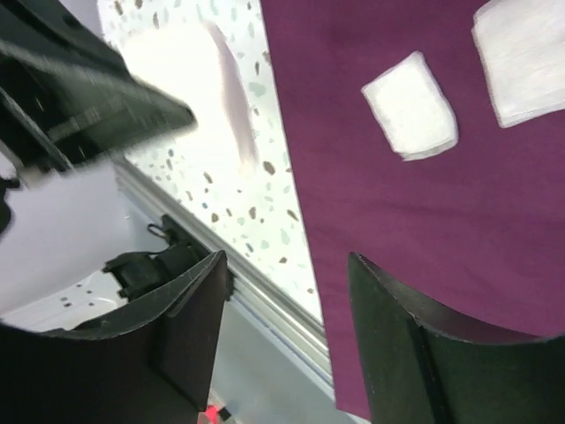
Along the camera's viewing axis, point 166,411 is 3 inches out.
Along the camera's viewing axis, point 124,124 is 7 inches out.
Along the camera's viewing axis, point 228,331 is 26 inches out.
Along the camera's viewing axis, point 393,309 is 3 inches out.
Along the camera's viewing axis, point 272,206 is 16 inches out.
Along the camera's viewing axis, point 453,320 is 3 inches out.
